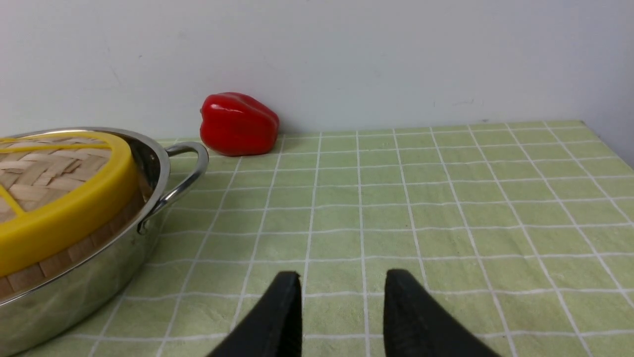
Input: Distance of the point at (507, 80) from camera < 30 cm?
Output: No.
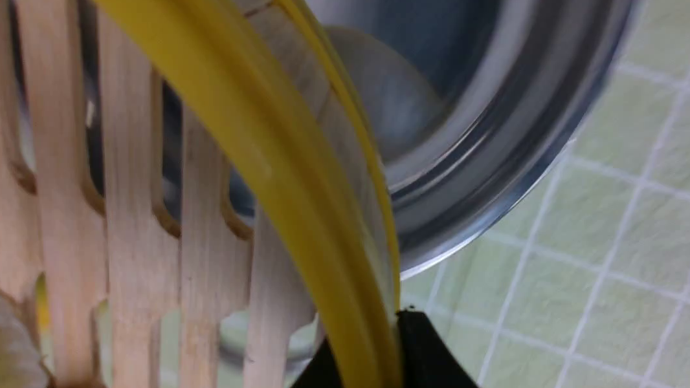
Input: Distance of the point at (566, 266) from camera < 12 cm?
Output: No.
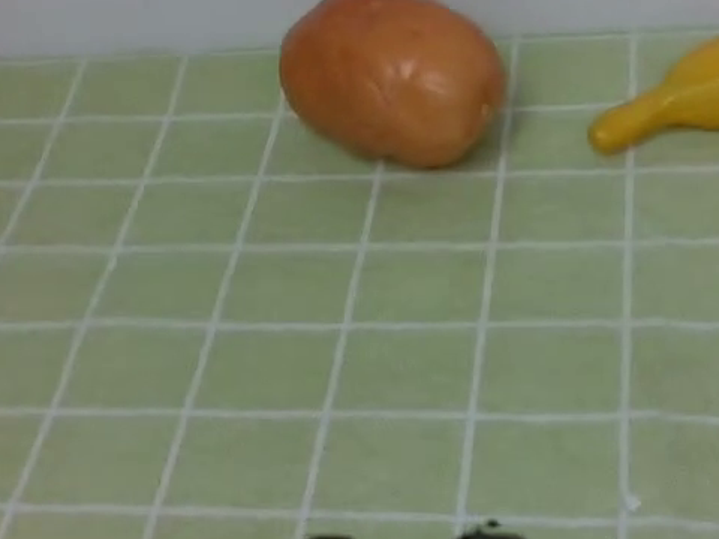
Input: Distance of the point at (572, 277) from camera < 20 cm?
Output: No.
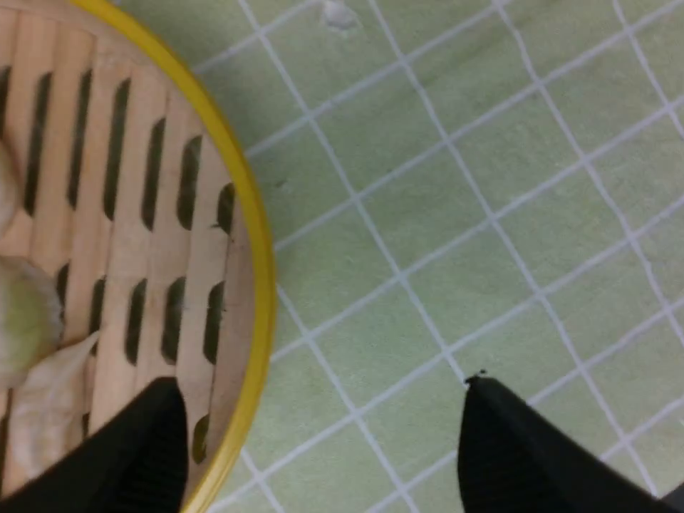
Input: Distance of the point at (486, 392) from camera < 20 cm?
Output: Yes.
